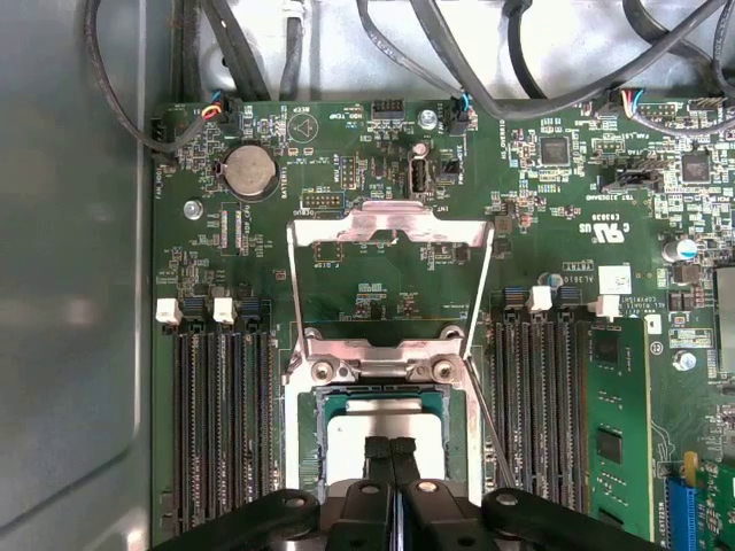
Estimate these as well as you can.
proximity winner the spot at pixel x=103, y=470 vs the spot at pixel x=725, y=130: the spot at pixel x=103, y=470
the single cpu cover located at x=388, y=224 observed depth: 133 millimetres
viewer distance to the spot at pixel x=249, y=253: 181 millimetres
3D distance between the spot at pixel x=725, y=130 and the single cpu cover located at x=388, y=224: 158 millimetres
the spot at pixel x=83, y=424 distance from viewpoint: 139 millimetres
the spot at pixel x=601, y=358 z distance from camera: 163 millimetres
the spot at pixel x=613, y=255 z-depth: 183 millimetres
